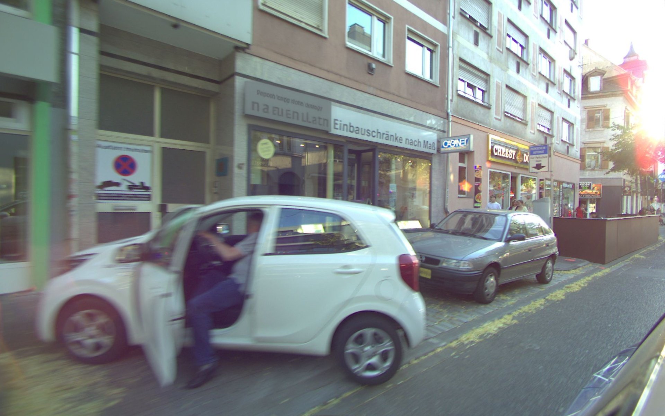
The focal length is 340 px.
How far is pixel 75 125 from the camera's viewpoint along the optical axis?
5053 mm

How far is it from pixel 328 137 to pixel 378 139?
1662mm

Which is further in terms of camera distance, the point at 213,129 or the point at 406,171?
the point at 406,171

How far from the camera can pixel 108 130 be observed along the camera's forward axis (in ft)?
20.6

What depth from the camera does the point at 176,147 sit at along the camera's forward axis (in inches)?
281

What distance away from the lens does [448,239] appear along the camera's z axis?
578 cm

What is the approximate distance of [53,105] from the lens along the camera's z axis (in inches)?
196

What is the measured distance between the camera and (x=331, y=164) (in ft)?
28.3

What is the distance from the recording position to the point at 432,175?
446 inches

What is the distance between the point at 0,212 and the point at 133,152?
223 centimetres

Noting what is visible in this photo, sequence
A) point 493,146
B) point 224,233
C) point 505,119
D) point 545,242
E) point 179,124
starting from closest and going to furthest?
1. point 224,233
2. point 545,242
3. point 179,124
4. point 493,146
5. point 505,119

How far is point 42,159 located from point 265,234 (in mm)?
4087

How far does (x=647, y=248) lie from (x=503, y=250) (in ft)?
38.6

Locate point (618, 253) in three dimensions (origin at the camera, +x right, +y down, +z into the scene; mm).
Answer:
(8626, 1407, 10199)

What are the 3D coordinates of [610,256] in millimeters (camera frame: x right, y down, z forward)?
(7795, 1386, 9483)

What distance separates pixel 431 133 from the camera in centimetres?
1095

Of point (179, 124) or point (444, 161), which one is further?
point (444, 161)

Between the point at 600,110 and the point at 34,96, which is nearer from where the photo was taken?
the point at 34,96

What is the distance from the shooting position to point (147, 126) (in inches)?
266

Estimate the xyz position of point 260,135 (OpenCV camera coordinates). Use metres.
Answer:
(-1.55, -1.54, 7.98)

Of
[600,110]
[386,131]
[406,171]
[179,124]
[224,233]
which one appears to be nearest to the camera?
[224,233]

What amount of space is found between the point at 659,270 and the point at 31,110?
13047mm

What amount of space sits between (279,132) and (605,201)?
37.8 meters
